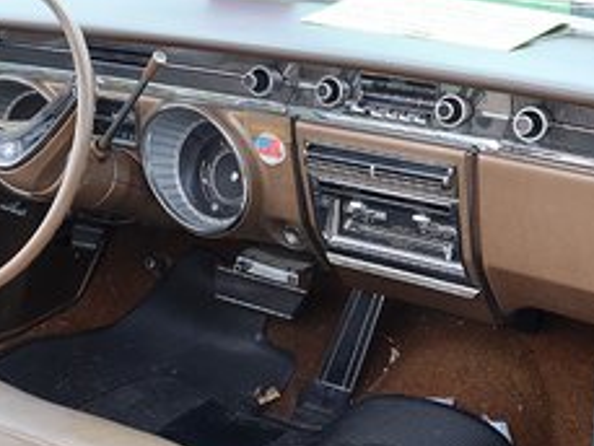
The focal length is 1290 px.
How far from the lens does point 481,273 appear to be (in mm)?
2407

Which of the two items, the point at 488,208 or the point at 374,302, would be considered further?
the point at 374,302

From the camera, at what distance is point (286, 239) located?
269 centimetres

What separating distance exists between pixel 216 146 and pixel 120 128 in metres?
0.21

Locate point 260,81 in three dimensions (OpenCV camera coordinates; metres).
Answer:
(-0.07, -0.27, 2.44)

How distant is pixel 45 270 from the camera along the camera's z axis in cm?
320

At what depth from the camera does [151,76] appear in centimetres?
248

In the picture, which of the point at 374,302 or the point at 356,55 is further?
the point at 374,302

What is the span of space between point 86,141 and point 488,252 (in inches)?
29.5

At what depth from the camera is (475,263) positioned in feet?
7.84

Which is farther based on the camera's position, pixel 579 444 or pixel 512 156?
pixel 579 444

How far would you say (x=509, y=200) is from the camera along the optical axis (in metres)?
2.23

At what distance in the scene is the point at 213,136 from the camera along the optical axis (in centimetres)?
267

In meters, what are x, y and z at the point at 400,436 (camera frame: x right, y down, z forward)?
(0.21, 0.43, 2.56)

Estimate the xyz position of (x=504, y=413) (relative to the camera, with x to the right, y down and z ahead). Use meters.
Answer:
(0.44, 0.41, 2.75)

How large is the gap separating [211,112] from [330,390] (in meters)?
0.75

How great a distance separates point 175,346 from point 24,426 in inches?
44.5

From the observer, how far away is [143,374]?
3.05m

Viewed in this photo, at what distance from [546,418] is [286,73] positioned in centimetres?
93

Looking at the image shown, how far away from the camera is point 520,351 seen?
2778 mm

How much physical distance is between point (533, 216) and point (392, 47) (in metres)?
0.39
